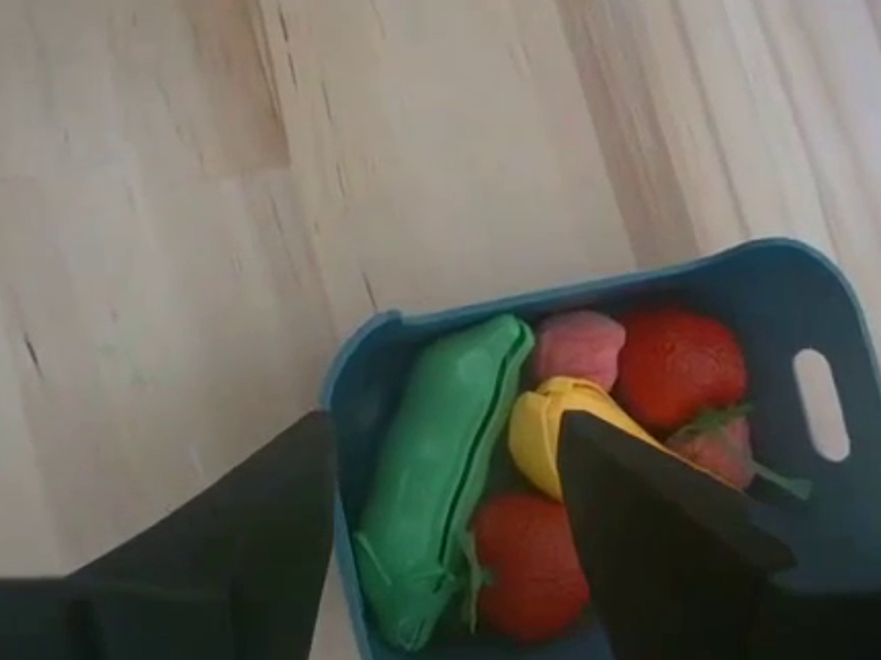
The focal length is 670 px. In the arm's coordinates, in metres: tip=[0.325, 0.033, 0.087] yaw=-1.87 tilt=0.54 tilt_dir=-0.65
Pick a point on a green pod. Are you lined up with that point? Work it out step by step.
Green pod: pixel (447, 427)
Going straight down, the gripper lands at: (370, 423)
Gap right in the image: about 0.017 m
Gap up in the image: about -0.001 m
Image right, in the arm's axes = (cos(yaw), sin(yaw)) = (cos(-1.87), sin(-1.87)) = (-0.295, -0.956)
Image up, in the arm's axes = (-sin(yaw), cos(yaw)) = (0.956, -0.295)
Move = gap right * image right + gap up * image up = 0.017 * (-0.295, -0.956) + (-0.001) * (0.956, -0.295) = (-0.006, -0.016) m
New position = tip + move = (0.325, 0.033) + (-0.006, -0.016) = (0.319, 0.017) m
Distance to move = sqrt((-0.006)^2 + (-0.016)^2) = 0.017 m
Lined up (within 0.02 m)? 0.017 < 0.02, so yes
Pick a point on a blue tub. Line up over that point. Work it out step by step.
Blue tub: pixel (765, 285)
Going straight down, the gripper lands at: (370, 423)
Gap right in the image: about 0.112 m
Gap up in the image: about 0.040 m
Image right, in the arm's axes = (cos(yaw), sin(yaw)) = (cos(-1.87), sin(-1.87)) = (-0.295, -0.956)
Image up, in the arm's axes = (-sin(yaw), cos(yaw)) = (0.956, -0.295)
Move = gap right * image right + gap up * image up = 0.112 * (-0.295, -0.956) + 0.040 * (0.956, -0.295) = (0.005, -0.119) m
New position = tip + move = (0.325, 0.033) + (0.005, -0.119) = (0.330, -0.086) m
Distance to move = sqrt(0.005^2 + (-0.119)^2) = 0.119 m
Lined up already (within 0.02 m)? 0.119 >= 0.02, so no
